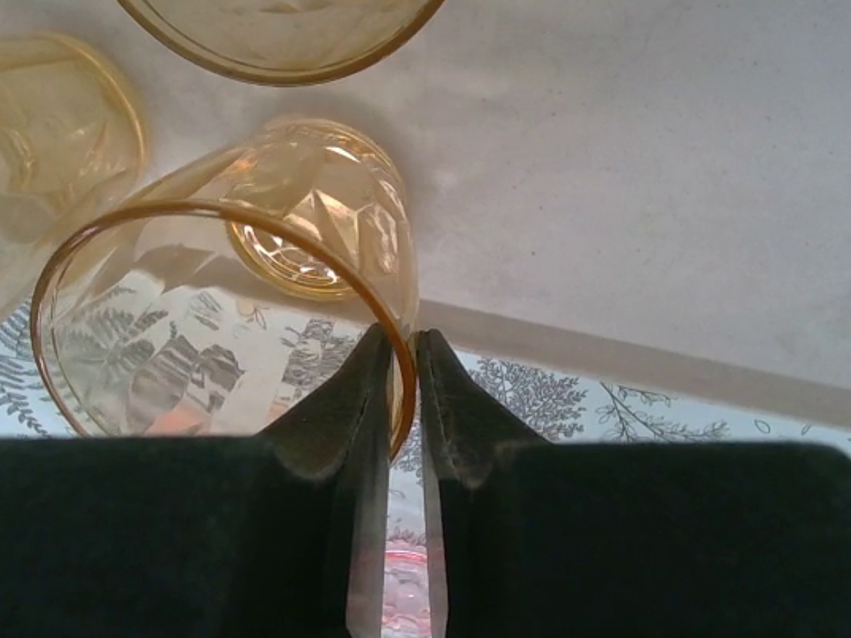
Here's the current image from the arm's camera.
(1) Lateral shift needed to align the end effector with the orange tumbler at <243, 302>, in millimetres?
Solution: 56mm to the left, more or less.
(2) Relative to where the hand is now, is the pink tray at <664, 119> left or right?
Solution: From what I can see, right.
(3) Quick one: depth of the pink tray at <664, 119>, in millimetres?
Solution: Somewhere near 184mm.
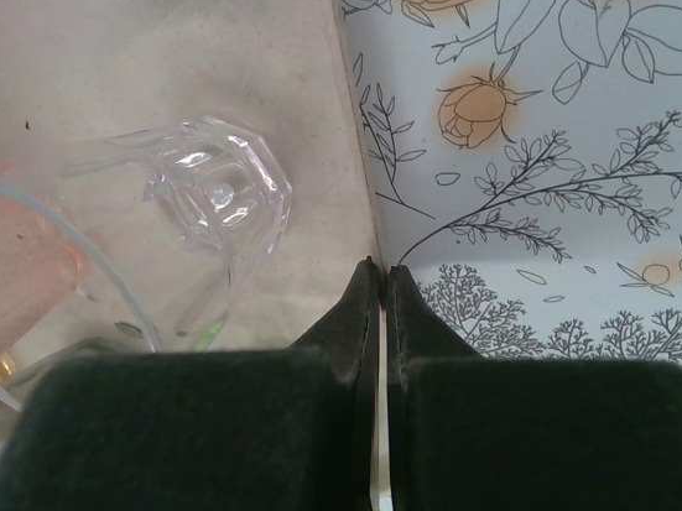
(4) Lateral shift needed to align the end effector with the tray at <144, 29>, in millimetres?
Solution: 74mm to the left, more or less.
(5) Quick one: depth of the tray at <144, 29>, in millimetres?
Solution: Somewhere near 147mm.
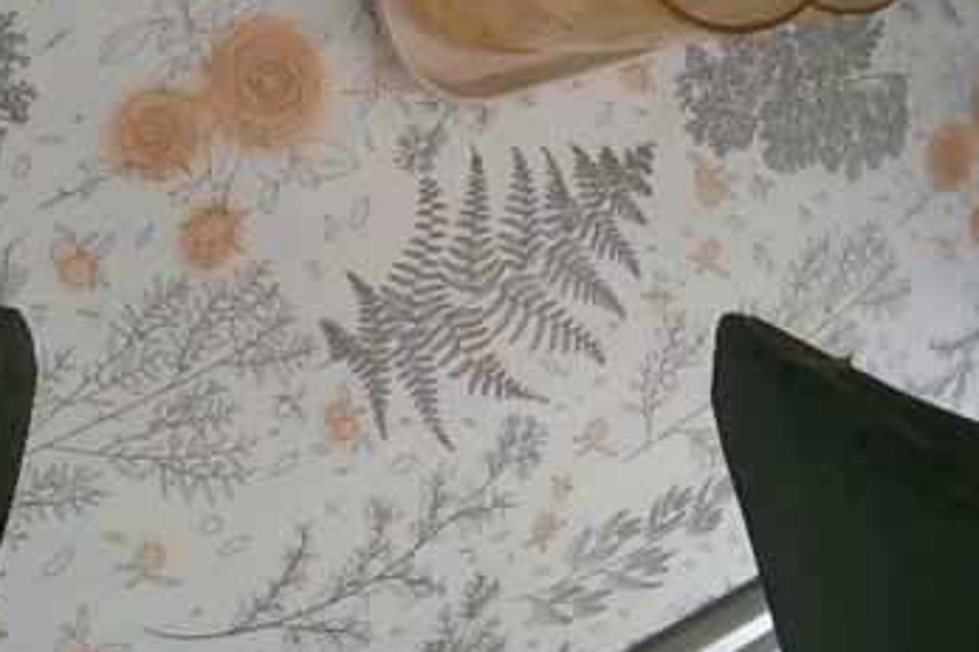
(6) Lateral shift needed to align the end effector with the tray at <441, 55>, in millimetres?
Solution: 26mm to the right, more or less.
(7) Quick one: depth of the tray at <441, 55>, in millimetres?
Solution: Somewhere near 401mm.
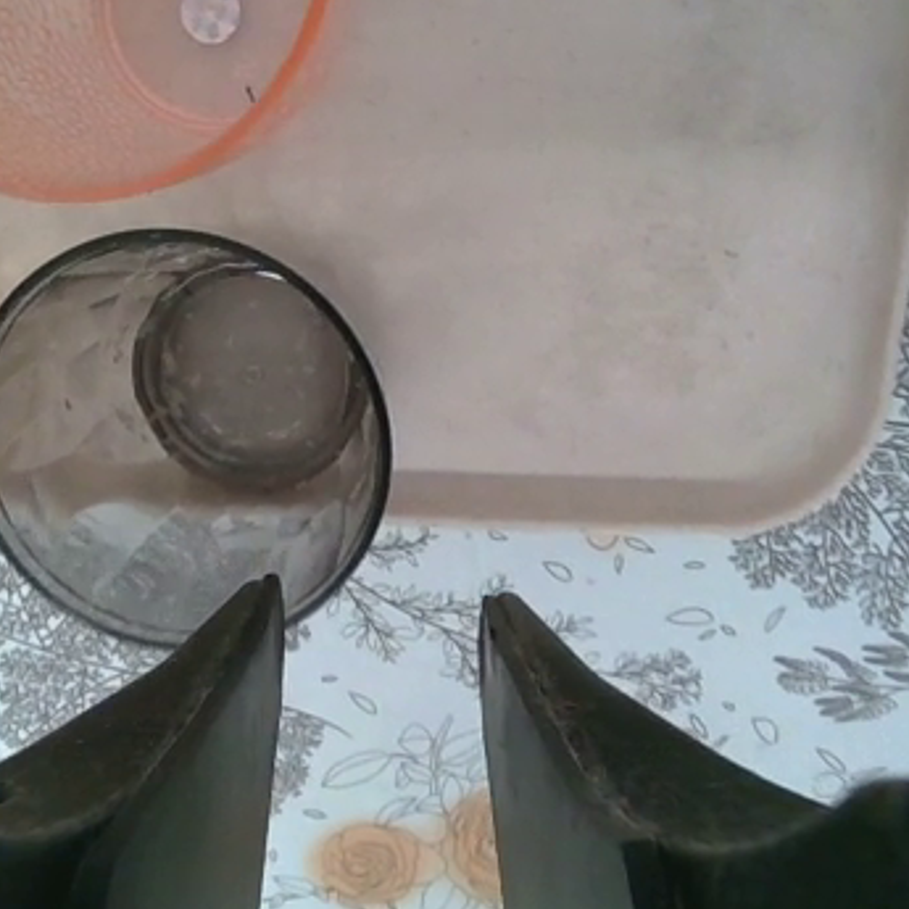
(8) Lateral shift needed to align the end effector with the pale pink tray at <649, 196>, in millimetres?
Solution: 59mm to the right, more or less.
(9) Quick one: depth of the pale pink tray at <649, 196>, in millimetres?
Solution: Somewhere near 231mm.
